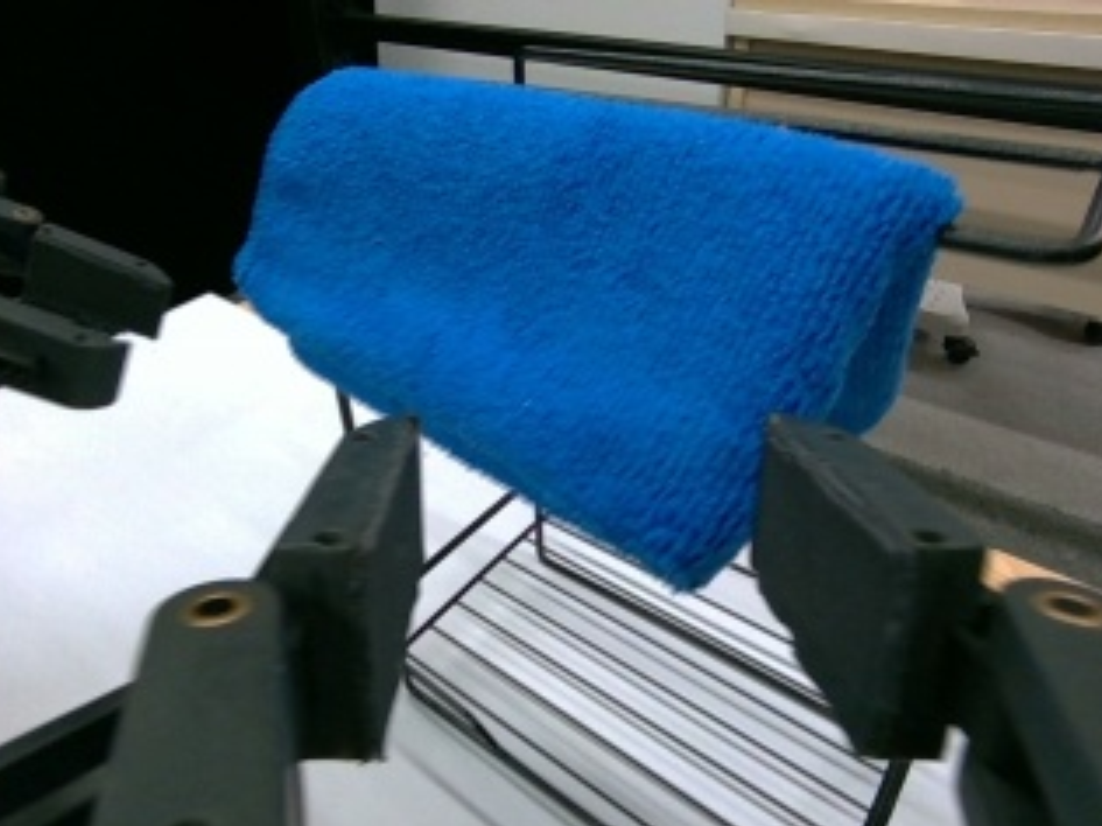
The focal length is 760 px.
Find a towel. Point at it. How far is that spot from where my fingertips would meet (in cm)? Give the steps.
Where the fingertips would meet: pixel (583, 463), depth ≈ 11.2 cm
Towel: pixel (585, 299), depth ≈ 15.2 cm
Forward = object depth - fingertip depth = 15.2 - 11.2 = 4.0 cm
Right of the fingertips ≈ 0.4 cm
Down from the fingertips ≈ -3.0 cm
Straight-line distance = sqrt(forward^2 + right^2 + down^2) = sqrt(4.0^2 + 0.4^2 + (-3.0)^2) = 5.0 cm
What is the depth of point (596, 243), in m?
0.152
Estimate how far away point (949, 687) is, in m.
0.071
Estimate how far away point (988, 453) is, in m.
1.400
